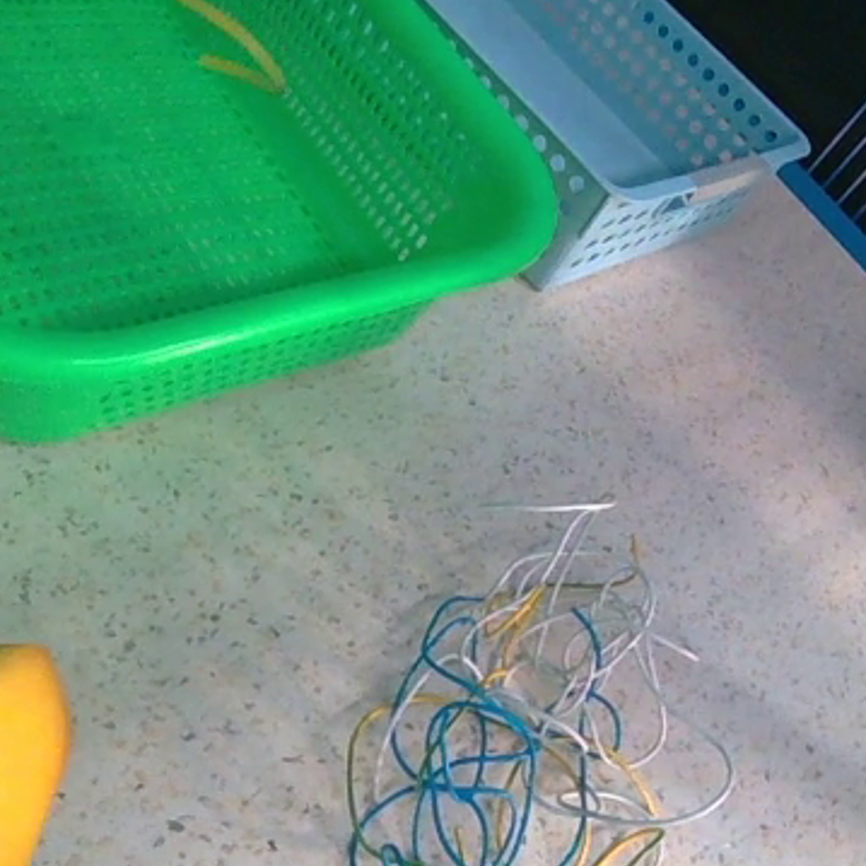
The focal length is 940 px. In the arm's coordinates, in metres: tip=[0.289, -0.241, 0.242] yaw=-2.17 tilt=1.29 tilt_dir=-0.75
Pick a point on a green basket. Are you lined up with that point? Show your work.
Green basket: pixel (109, 232)
Spot straight below the gripper: below the picture
Gap right in the picture ≈ -0.092 m
Gap up in the picture ≈ 0.276 m
Picture right, in the arm's axes = (cos(yaw), sin(yaw)) = (cos(-2.17), sin(-2.17)) = (-0.564, -0.826)
Picture up, in the arm's axes = (-sin(yaw), cos(yaw)) = (0.826, -0.564)
Move = gap right × picture right + gap up × picture up = -0.092 × (-0.564, -0.826) + 0.276 × (0.826, -0.564) = (0.280, -0.080) m
Target = tip + move = (0.289, -0.241) + (0.280, -0.080) = (0.569, -0.321) m
Length of the move = √(0.280² + (-0.080)²) = 0.291 m
Lined up (within 0.02 m)? 0.291 ≥ 0.02, so no
